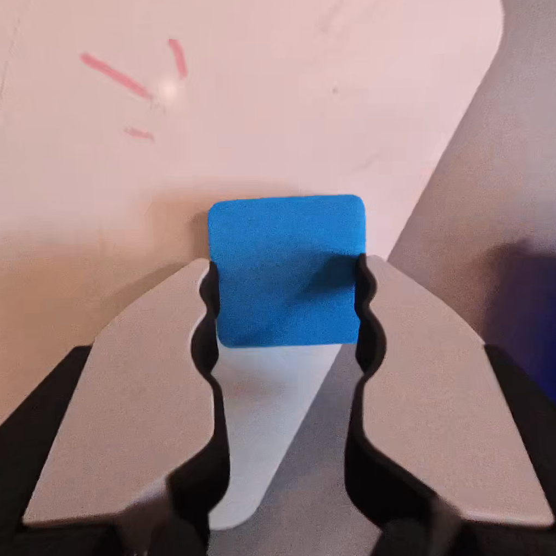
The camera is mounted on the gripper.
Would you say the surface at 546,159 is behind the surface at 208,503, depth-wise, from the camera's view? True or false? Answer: True
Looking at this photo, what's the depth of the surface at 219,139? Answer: 15.9 cm
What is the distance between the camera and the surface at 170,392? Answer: 8.1 cm
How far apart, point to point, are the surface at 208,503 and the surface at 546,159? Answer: 15.5 cm
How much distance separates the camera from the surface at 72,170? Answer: 16.4 cm
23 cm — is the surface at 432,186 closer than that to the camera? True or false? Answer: True
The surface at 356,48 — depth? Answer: 15.1 cm
